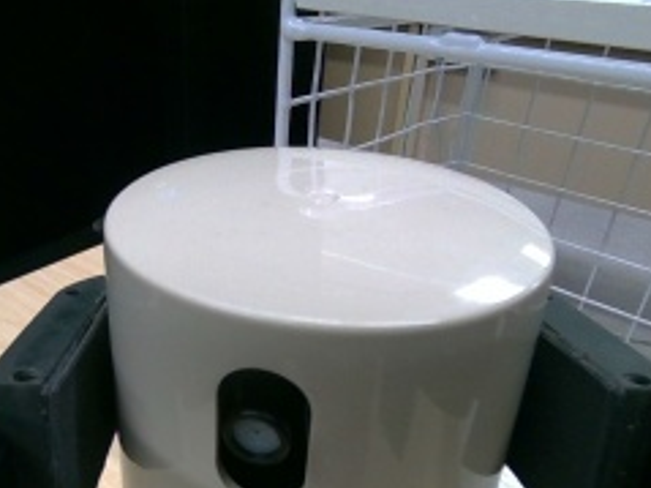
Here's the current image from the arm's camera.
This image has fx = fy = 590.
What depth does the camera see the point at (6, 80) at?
1.183 m
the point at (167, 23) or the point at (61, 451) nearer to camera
The point at (61, 451)
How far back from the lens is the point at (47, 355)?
0.070 m
